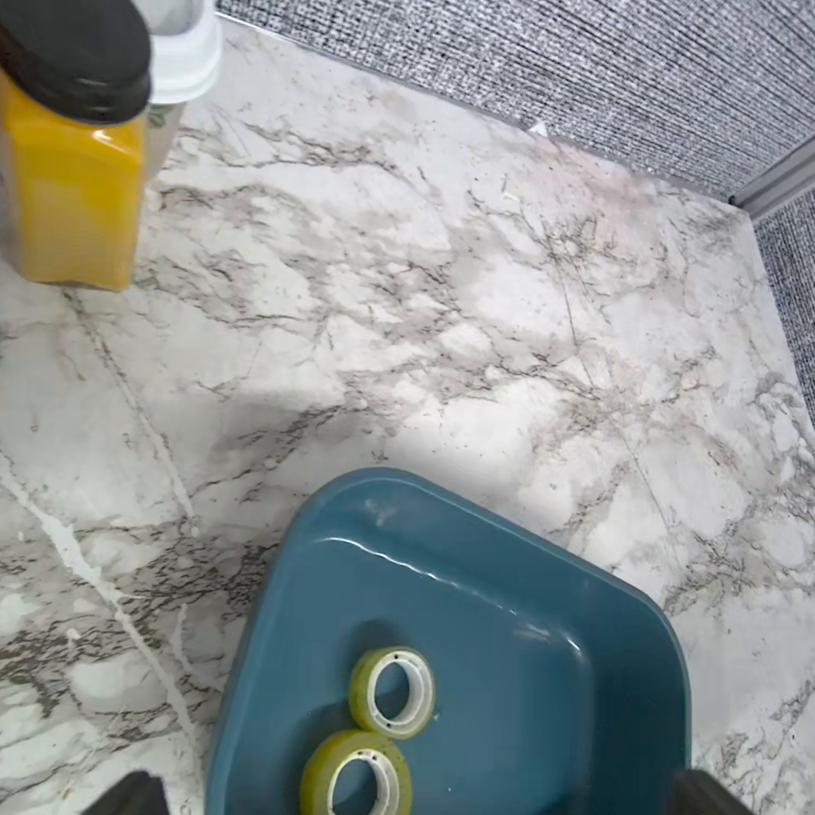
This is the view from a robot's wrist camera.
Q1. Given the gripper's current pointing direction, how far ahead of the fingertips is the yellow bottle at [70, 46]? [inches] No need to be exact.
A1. Measured along the approach axis, the fingertips are short of the yellow bottle at [70, 46] by 5 inches.

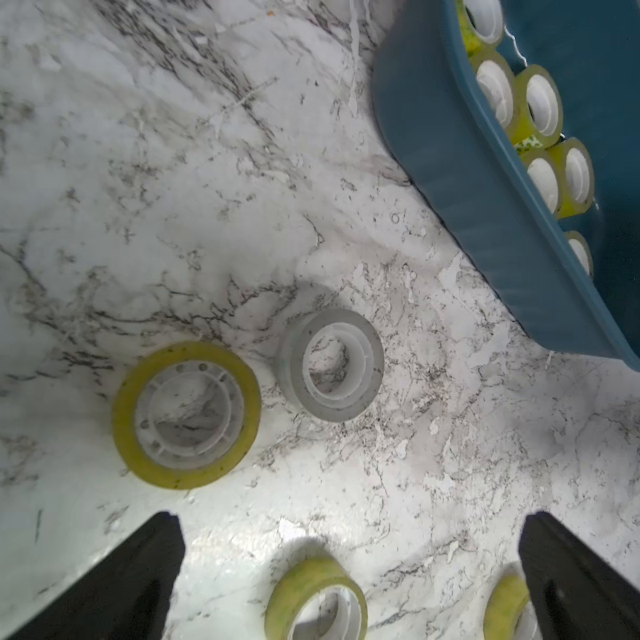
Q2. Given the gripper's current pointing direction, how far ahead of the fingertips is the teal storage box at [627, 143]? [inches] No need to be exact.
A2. Measured along the approach axis, the fingertips are short of the teal storage box at [627, 143] by 8 inches.

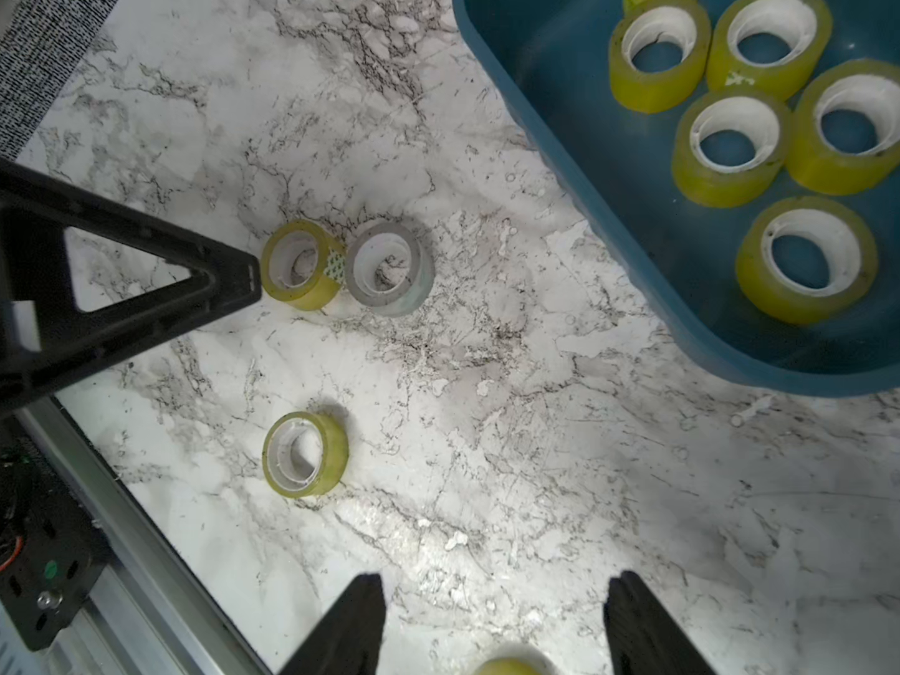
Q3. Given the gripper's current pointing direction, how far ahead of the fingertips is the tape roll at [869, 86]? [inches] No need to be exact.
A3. Measured along the approach axis, the fingertips are short of the tape roll at [869, 86] by 6 inches.

